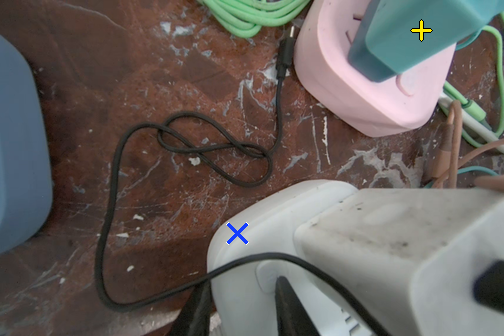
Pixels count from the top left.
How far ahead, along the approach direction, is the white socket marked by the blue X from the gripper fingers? 1.1 cm
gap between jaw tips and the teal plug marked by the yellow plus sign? 12.8 cm
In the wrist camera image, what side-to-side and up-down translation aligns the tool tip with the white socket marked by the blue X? 0.2 cm left / 2.3 cm up
